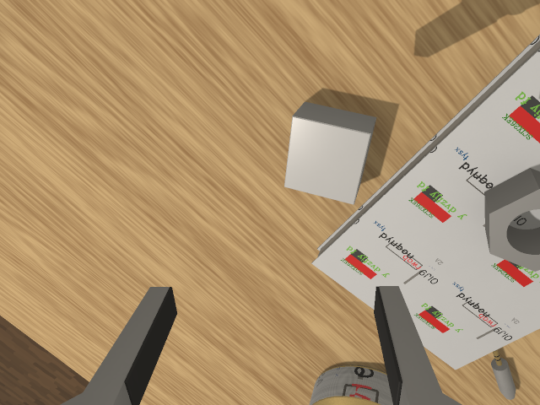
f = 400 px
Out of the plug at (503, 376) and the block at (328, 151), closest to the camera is the block.
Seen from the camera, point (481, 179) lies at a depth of 18.3 cm.
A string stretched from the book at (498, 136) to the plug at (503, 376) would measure 17.3 cm.
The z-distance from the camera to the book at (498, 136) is 17.1 cm.
